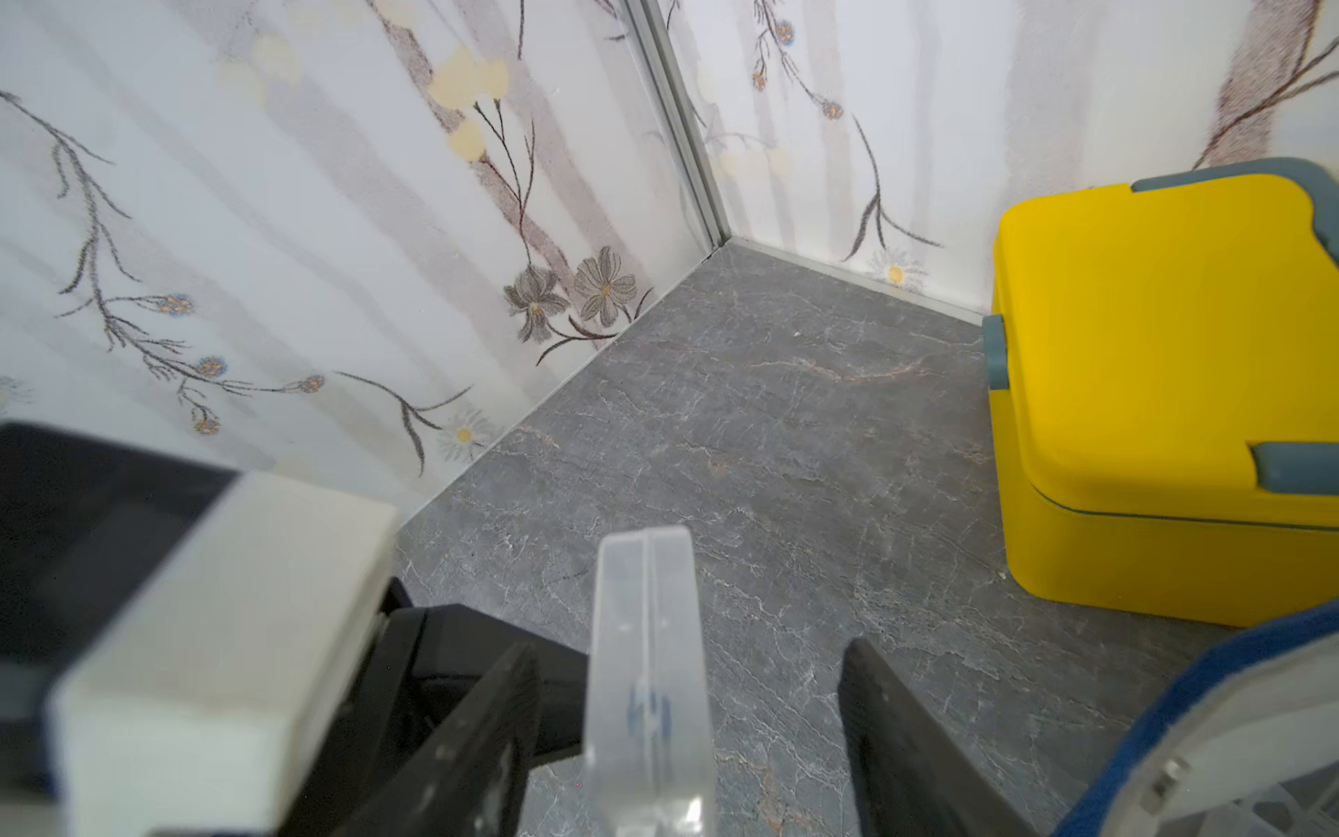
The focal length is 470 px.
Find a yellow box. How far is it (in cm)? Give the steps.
Pixel: (1164, 323)
Edges: (1162, 178), (1162, 614)
Apparent size = 614 − 178 = 436 px
Physical size ≈ 24.4 cm
Depth = focal length × physical size / apparent size = 470 × 24.4 / 436 = 26.3 cm
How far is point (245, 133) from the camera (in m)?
0.45
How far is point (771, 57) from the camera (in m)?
0.50
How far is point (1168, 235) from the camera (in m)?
0.27
